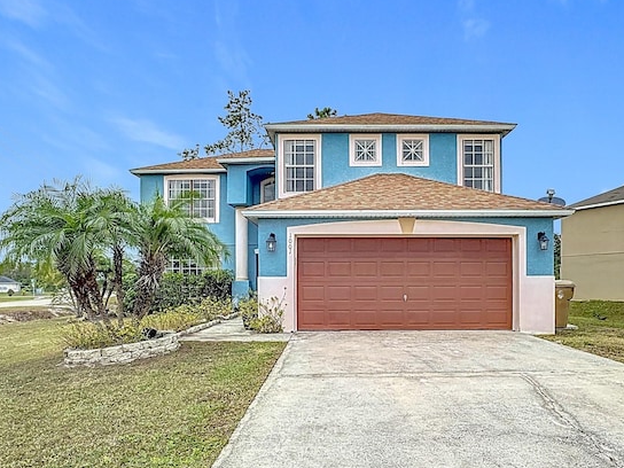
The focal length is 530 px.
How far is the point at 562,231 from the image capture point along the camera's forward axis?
23158 mm

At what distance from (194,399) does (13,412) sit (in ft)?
7.28

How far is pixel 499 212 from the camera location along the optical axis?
12.7 m

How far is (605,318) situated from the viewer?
62.3 feet

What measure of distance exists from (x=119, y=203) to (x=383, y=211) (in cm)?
600

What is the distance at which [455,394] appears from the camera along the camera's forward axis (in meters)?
6.77

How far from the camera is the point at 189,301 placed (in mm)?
18239

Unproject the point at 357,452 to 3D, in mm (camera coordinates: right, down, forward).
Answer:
(410, 1976, 4816)

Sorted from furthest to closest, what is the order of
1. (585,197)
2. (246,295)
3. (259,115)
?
(259,115) > (585,197) > (246,295)

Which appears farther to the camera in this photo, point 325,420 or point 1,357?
point 1,357

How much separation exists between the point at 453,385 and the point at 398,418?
170 cm

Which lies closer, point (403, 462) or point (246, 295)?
point (403, 462)

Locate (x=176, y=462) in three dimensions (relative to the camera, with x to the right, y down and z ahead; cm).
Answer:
(-119, 200, 467)

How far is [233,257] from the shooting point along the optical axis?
64.8 ft

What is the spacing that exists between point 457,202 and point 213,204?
1025 centimetres

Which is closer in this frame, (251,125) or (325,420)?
(325,420)

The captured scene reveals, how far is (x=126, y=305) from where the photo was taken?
18.5 m

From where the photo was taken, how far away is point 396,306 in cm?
1307

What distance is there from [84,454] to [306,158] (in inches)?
485

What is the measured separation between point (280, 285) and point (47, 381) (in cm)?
585

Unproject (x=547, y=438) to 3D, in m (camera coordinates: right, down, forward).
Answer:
(2.28, 1.98, 5.14)

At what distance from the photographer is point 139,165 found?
71.5ft

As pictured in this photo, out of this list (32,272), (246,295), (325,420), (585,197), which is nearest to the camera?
(325,420)
